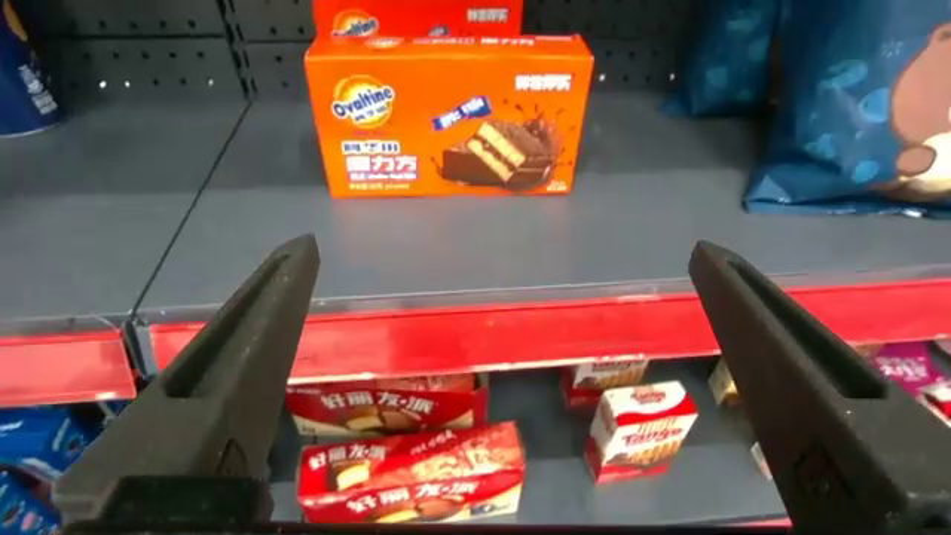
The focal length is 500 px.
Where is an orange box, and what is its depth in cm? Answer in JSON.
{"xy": [450, 112], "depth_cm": 32.7}
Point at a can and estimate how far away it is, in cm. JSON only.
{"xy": [27, 103], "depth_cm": 40.9}
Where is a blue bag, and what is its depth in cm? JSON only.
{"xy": [856, 161], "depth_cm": 34.8}
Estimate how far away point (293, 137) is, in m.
0.428
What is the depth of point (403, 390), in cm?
59.7
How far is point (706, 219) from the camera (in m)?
0.365
